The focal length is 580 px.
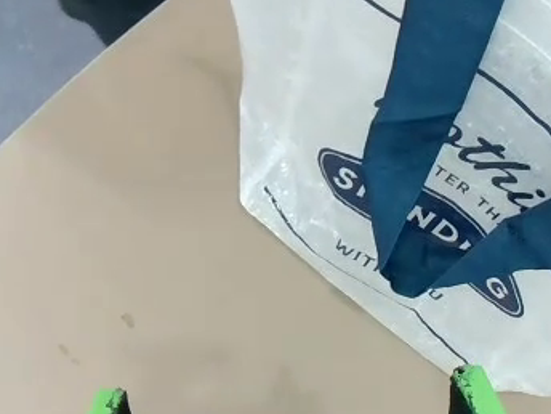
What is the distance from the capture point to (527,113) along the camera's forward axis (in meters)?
0.225

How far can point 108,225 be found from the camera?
45.5cm

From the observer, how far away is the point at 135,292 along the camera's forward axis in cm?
44.4

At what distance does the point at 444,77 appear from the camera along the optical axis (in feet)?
0.774

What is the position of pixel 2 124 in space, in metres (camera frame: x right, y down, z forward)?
(-0.736, -0.228, 1.440)

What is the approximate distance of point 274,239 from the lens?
0.449m

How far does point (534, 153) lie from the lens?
237 millimetres

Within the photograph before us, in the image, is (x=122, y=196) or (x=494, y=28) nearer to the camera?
(x=494, y=28)

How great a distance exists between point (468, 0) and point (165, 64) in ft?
1.070

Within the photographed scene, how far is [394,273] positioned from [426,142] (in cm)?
9.2

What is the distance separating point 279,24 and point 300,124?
65mm

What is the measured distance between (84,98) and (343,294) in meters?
0.272

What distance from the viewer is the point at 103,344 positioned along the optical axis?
437 millimetres

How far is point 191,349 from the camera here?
1.424 feet

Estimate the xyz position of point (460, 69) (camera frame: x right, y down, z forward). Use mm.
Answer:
(76, -57, 228)

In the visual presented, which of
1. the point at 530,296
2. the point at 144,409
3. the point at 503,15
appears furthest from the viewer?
the point at 144,409

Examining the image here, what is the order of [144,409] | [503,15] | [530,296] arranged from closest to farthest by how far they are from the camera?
[503,15], [530,296], [144,409]

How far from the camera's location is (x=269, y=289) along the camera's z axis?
0.441 metres

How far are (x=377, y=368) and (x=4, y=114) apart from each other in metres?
1.357

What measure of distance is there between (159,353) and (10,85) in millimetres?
1290

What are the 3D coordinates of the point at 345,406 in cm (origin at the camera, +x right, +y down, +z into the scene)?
(5.2, 15.1, 42.1)

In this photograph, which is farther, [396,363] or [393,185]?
[396,363]

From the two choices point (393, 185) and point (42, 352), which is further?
point (42, 352)
